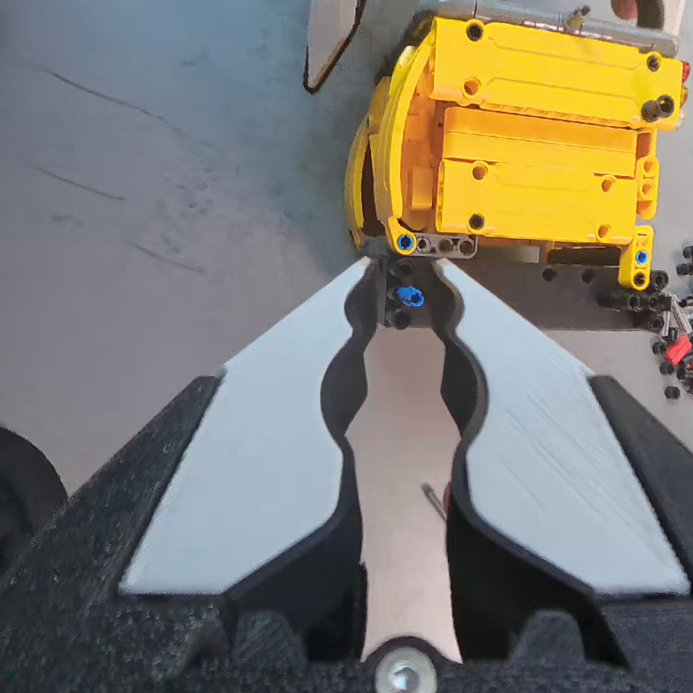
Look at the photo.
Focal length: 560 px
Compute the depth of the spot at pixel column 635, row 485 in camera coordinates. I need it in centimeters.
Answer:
~7.2 centimeters
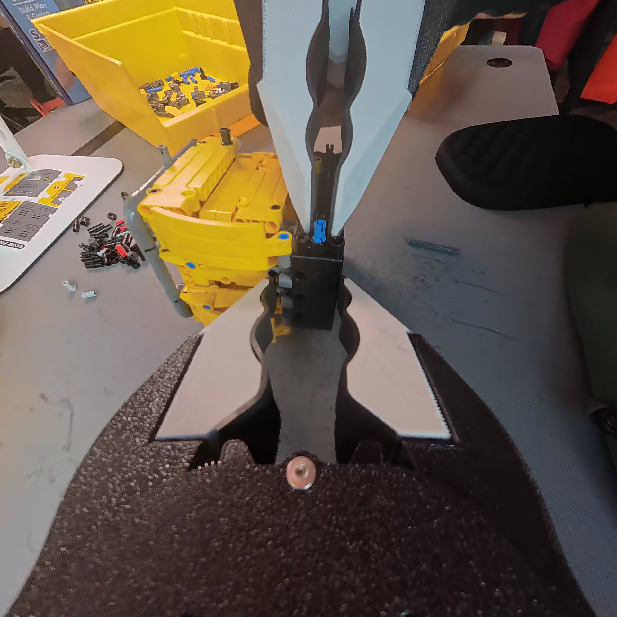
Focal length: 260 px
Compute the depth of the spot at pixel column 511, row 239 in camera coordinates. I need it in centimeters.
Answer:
~22.7 centimeters
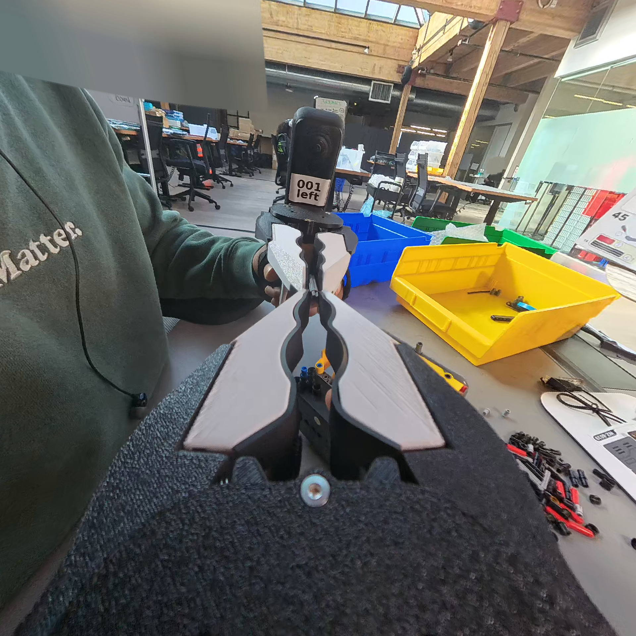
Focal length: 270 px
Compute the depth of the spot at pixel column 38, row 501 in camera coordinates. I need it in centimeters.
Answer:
~16.3 centimeters
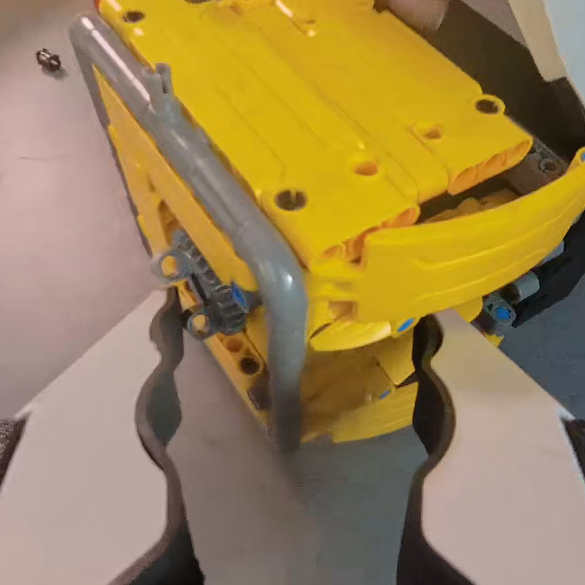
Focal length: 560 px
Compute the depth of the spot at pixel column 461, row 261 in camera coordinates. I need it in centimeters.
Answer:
~10.0 centimeters
